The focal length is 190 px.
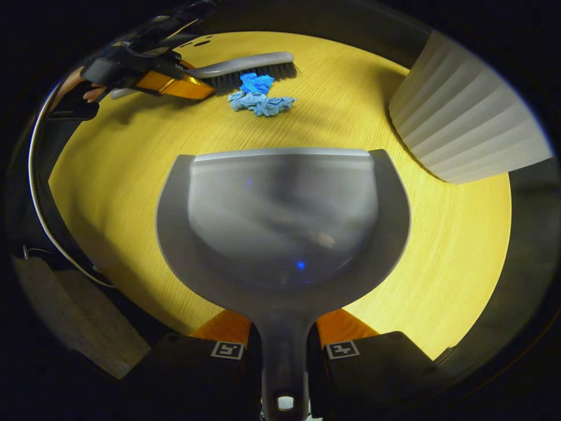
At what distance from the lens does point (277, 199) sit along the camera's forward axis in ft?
0.54

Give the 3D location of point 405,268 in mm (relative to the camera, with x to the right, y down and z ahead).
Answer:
(148, 76, 174)

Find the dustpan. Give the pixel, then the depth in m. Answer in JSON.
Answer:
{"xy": [283, 216], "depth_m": 0.161}

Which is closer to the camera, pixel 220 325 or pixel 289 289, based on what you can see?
pixel 220 325

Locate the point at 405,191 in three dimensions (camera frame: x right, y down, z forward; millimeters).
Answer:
(100, -18, 125)

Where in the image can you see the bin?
[464, 114]

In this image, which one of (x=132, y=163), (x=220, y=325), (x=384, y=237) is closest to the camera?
(x=220, y=325)

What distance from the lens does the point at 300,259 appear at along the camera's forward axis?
15.0 cm

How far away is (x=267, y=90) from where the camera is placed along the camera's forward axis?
0.21m

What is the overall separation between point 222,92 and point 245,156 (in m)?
0.15

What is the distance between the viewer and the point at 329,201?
161 millimetres

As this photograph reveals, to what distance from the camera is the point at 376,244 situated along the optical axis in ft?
0.44

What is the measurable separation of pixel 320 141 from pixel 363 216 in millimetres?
110

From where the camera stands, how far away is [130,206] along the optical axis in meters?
0.19

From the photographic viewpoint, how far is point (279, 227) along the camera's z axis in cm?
15.9

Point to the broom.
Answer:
(250,63)

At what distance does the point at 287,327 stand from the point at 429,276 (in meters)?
0.20

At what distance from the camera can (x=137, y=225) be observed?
18.7 cm

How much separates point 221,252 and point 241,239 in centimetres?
2.2
